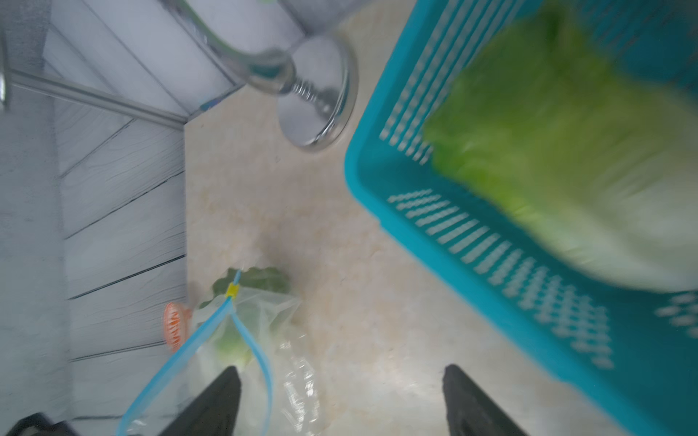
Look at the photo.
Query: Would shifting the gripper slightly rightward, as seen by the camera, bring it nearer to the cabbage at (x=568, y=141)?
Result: yes
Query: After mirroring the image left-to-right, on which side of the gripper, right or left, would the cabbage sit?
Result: left
